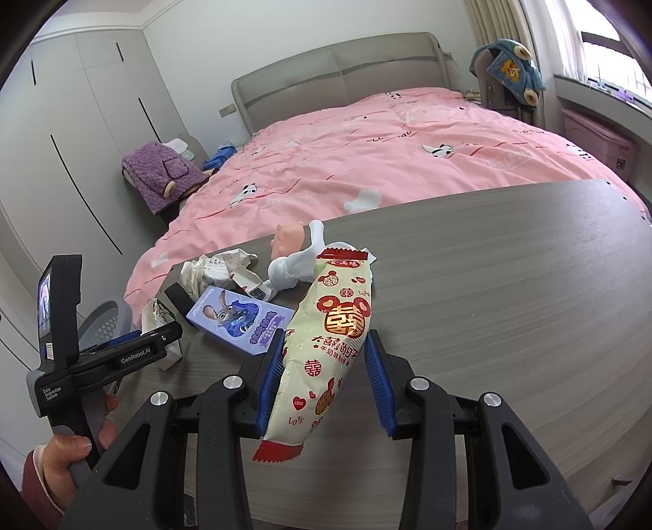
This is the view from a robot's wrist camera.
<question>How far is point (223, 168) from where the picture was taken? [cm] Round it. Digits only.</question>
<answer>127</answer>
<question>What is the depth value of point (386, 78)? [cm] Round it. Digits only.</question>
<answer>157</answer>
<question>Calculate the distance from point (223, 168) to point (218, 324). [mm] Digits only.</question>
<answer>1353</answer>
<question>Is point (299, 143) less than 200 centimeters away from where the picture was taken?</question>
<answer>Yes.</answer>
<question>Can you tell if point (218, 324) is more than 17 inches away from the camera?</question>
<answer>No.</answer>
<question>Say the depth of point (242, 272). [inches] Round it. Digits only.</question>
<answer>9</answer>
